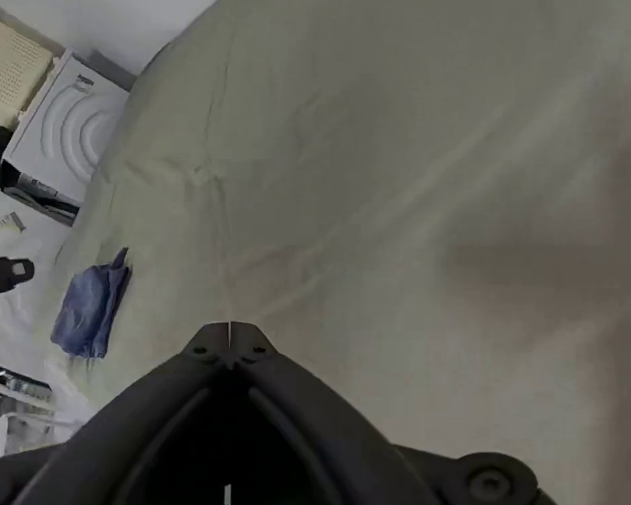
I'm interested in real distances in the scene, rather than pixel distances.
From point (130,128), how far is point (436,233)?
108.7 cm
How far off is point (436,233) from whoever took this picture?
24.5 cm
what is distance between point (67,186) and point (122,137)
31.3 cm
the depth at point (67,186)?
116.2 cm
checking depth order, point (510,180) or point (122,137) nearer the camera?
point (510,180)
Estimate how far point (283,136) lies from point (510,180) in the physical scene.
26.0 cm
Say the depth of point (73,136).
119.5 cm
